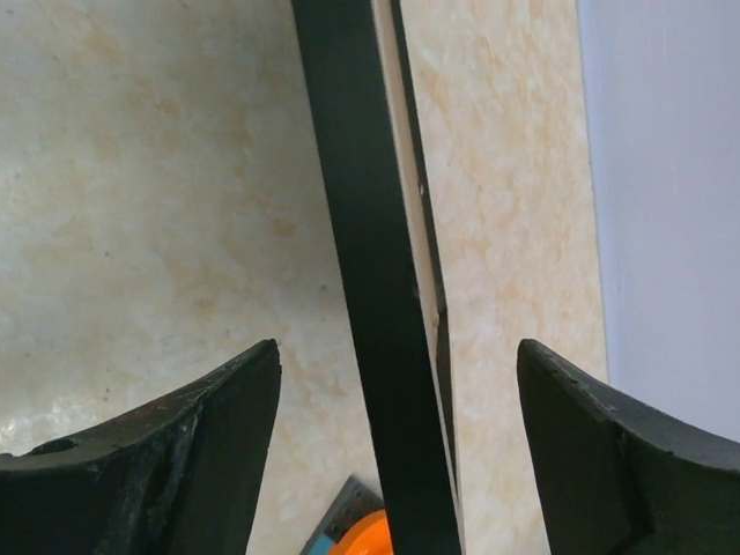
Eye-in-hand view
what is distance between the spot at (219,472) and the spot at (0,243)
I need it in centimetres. 27.2 centimetres
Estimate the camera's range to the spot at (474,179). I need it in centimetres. 50.4 centimetres
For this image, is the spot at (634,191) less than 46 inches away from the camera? Yep
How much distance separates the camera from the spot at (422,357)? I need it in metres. 0.122 metres
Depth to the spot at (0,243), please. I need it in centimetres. 29.9 centimetres
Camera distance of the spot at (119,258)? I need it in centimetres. 33.1 centimetres
